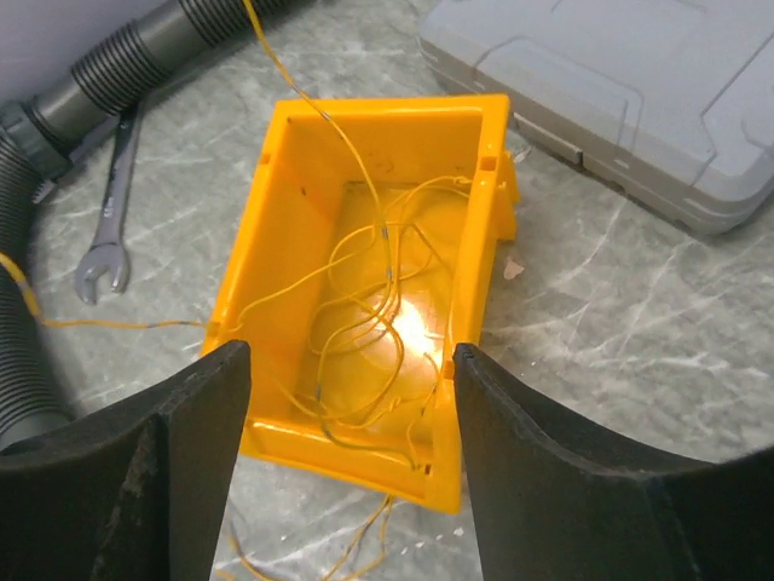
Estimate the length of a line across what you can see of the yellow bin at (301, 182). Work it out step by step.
True size ~ 18.1 cm
Opposite edges: (322, 475), (398, 98)
Size in pixels = sqrt((398 - 322)**2 + (475 - 98)**2) = 385 px
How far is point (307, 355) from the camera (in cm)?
30.5
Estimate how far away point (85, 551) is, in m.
0.065
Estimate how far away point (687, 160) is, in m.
0.223
